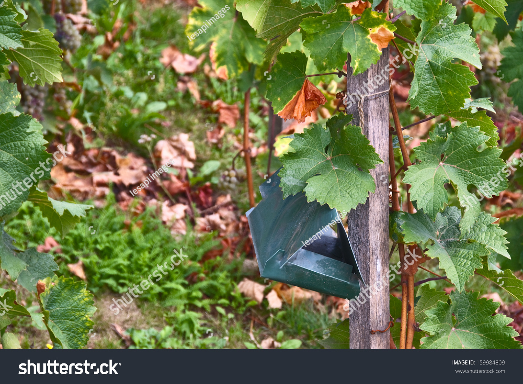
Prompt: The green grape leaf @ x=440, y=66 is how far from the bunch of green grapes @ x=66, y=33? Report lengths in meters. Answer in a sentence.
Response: The green grape leaf @ x=440, y=66 lies at a distance from the bunch of green grapes @ x=66, y=33 of about 1.189 m.

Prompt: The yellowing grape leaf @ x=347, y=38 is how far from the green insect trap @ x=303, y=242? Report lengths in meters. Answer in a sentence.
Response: The yellowing grape leaf @ x=347, y=38 lies at a distance from the green insect trap @ x=303, y=242 of about 0.277 m.

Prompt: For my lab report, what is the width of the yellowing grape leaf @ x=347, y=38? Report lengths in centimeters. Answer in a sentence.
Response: For the yellowing grape leaf @ x=347, y=38, the width is 11.7 cm.

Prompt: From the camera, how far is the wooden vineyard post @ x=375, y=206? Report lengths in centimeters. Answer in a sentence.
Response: In camera coordinates, the wooden vineyard post @ x=375, y=206 has a depth of 101.0 cm.

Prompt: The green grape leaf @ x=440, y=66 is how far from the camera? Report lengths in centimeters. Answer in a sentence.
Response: The estimated depth of the green grape leaf @ x=440, y=66 from the camera is 95.4 cm.

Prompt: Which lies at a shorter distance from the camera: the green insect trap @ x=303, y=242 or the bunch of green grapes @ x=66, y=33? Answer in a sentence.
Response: Between the bunch of green grapes @ x=66, y=33 and the green insect trap @ x=303, y=242, the nearer to the camera turns out to be the green insect trap.

